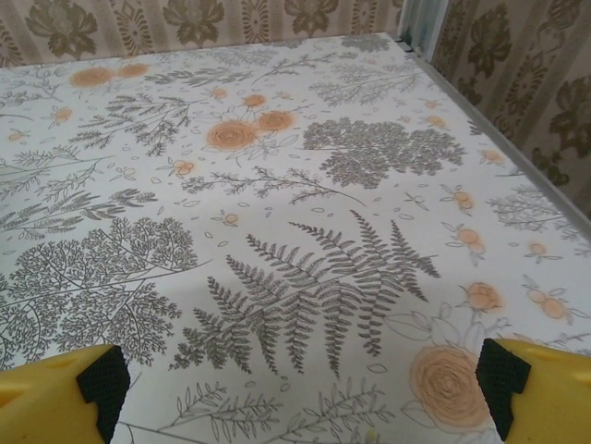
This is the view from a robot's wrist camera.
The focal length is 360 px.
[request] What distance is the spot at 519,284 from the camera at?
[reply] 21.2 cm
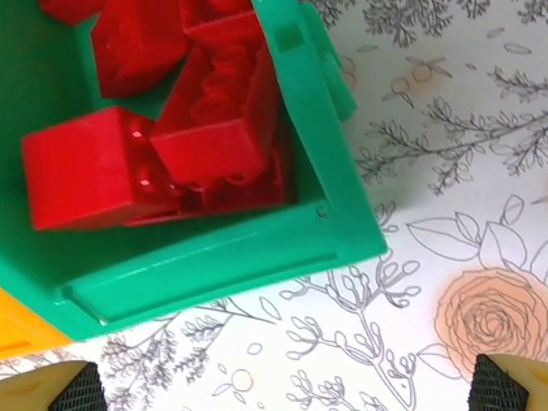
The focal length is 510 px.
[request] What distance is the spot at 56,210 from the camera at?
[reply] 16.3 cm
